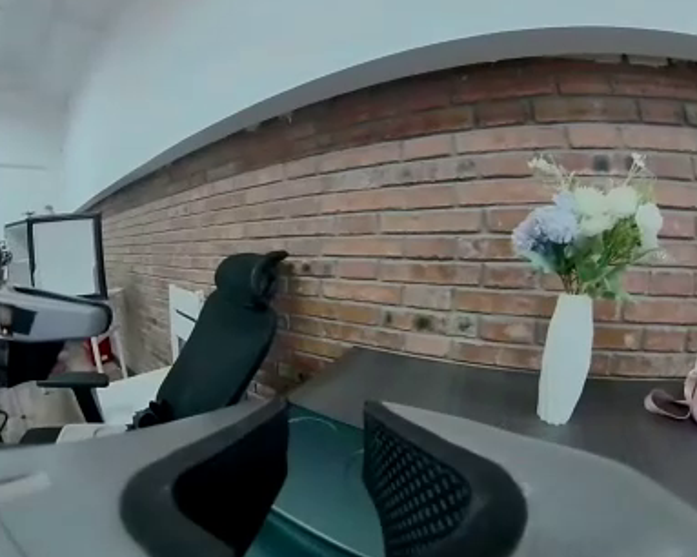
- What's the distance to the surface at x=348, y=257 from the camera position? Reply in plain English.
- The depth of the surface at x=348, y=257 is 0.718 m.
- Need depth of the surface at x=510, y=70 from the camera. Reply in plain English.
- Looking through the camera, the surface at x=510, y=70 is about 0.468 m away.
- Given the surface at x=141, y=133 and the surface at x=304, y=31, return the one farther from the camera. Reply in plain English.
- Of the surface at x=141, y=133 and the surface at x=304, y=31, the more distant from the viewpoint is the surface at x=141, y=133.
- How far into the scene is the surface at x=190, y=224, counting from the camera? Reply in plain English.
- The distance from the camera to the surface at x=190, y=224 is 1.056 m.
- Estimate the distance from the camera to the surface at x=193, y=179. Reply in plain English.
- The estimated depth of the surface at x=193, y=179 from the camera is 1.011 m.
